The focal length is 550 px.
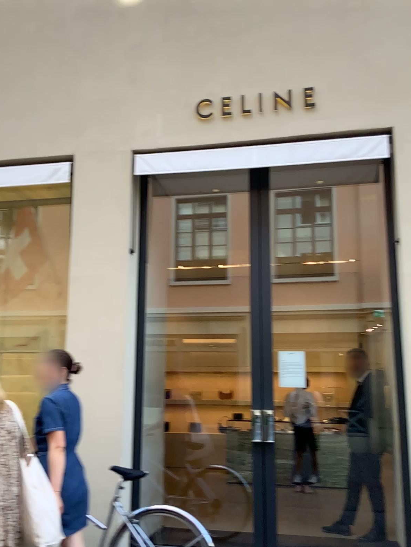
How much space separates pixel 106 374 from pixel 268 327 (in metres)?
1.42

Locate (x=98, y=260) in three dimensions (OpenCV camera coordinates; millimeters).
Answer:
(-929, -119, 4809)

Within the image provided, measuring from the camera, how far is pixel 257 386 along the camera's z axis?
15.2 feet

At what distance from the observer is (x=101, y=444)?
4510 millimetres

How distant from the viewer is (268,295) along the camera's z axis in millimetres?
4806

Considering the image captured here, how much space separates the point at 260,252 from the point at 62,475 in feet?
8.41

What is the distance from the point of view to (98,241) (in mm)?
4852

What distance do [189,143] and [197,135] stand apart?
0.13 metres

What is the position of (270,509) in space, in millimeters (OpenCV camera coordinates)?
(523, 1896, 4418)

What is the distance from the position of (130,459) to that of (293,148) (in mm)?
2906

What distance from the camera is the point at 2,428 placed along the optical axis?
2.56 metres

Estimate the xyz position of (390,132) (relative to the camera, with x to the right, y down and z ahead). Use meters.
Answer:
(1.51, -1.15, 4.58)

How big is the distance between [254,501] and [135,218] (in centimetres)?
259

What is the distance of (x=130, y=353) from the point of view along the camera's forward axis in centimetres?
461

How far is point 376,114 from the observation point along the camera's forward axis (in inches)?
188

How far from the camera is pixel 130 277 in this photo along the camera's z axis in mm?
4757

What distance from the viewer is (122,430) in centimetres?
454
